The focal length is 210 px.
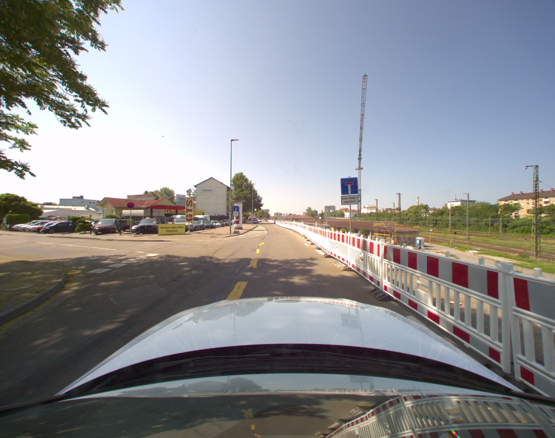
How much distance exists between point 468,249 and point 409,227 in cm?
1243

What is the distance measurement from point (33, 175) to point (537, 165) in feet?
183

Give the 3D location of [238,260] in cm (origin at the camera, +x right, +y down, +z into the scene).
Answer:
(-159, 157, 774)

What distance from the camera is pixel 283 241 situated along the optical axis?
1446 cm

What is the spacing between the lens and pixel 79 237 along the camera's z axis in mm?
20569

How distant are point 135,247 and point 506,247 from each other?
256 feet

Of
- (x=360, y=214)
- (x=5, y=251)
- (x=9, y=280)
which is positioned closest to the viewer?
(x=9, y=280)

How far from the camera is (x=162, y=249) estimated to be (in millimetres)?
11189

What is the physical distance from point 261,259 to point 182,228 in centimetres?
1579

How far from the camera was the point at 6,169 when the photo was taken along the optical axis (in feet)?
24.8

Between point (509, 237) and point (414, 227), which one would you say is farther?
point (509, 237)

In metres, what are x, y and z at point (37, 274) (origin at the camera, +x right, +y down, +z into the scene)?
(-6.36, 1.46, 5.41)

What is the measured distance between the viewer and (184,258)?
8420mm

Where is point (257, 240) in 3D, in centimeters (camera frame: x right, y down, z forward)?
(-181, 167, 1542)

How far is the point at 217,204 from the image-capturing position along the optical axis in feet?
227

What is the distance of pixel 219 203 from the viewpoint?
227 feet

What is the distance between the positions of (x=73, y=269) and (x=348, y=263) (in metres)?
8.58

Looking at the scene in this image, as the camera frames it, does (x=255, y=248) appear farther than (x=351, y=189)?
Yes

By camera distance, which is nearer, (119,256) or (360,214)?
(119,256)

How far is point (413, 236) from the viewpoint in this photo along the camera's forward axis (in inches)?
1746

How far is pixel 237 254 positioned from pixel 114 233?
21931 mm

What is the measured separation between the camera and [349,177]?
25.1 feet

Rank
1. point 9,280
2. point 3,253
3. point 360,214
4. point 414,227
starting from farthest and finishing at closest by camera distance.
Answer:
point 360,214 → point 414,227 → point 3,253 → point 9,280
